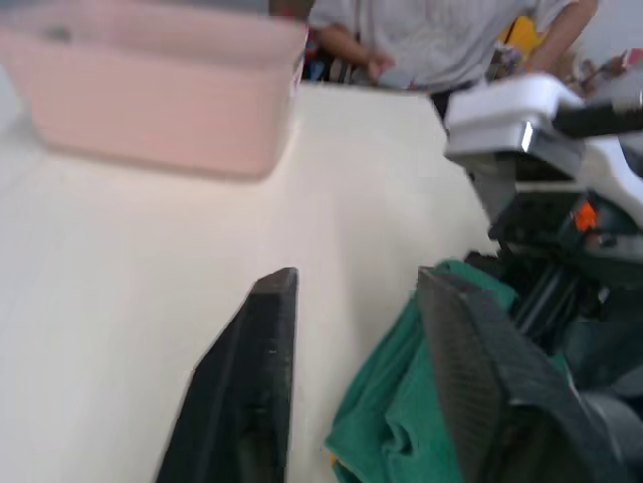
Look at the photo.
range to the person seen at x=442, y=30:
93cm
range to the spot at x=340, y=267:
30cm
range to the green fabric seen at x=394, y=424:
15cm
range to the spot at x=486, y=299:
8cm
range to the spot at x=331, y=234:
33cm
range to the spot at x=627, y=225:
15cm
